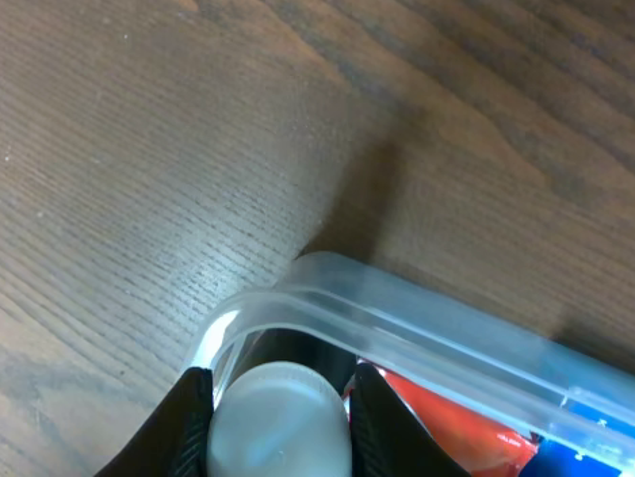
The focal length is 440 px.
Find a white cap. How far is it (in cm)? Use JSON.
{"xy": [279, 434], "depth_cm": 7.4}
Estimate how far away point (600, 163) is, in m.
0.17
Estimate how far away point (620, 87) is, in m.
0.16
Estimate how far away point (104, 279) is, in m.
0.22
